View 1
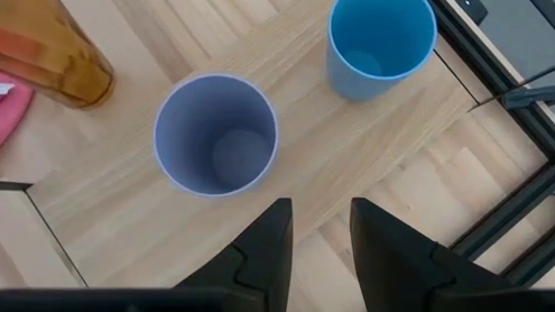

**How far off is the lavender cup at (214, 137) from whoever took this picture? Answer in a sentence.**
Looking through the camera, the lavender cup at (214, 137) is about 34.1 cm away.

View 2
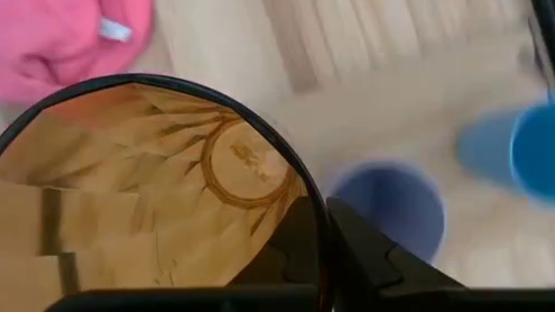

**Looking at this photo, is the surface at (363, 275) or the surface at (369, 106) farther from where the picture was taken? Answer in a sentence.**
In terms of distance to the camera, between the surface at (363, 275) and the surface at (369, 106) the larger belongs to the surface at (369, 106).

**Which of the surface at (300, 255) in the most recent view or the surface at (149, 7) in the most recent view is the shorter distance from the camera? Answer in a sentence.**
Of the two, the surface at (300, 255) in the most recent view and the surface at (149, 7) in the most recent view, the one nearest the camera is the surface at (300, 255) in the most recent view.

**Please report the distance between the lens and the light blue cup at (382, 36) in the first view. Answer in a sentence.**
From where the picture was taken, the light blue cup at (382, 36) in the first view is about 32.1 cm away.

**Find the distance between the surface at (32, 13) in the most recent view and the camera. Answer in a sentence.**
The scene depth at the surface at (32, 13) in the most recent view is 35.5 cm.

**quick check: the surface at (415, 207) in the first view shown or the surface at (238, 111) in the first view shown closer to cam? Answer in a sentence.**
The nearer to the camera, of the surface at (415, 207) in the first view shown and the surface at (238, 111) in the first view shown, is the surface at (238, 111) in the first view shown.

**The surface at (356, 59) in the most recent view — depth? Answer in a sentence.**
The distance from the camera to the surface at (356, 59) in the most recent view is 38.0 cm.

